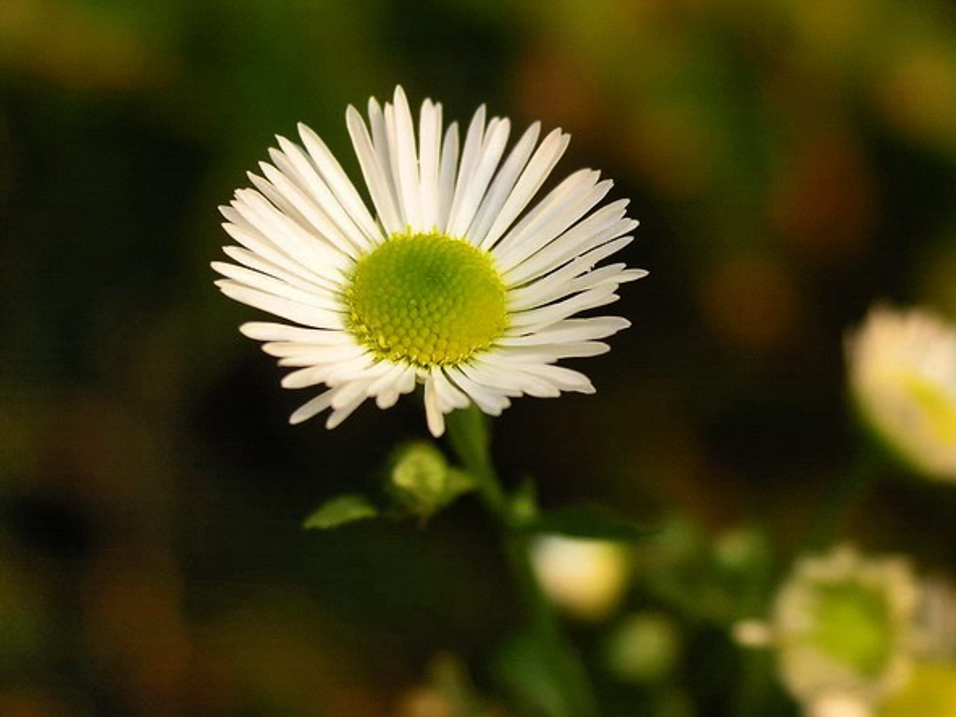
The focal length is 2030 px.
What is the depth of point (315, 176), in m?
0.093
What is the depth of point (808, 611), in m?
0.106
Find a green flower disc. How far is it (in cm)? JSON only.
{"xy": [425, 301], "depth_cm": 9.1}
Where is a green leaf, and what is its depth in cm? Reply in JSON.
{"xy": [587, 524], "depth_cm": 8.8}
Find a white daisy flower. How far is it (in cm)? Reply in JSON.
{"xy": [427, 265], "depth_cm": 9.3}
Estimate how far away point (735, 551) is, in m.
0.107
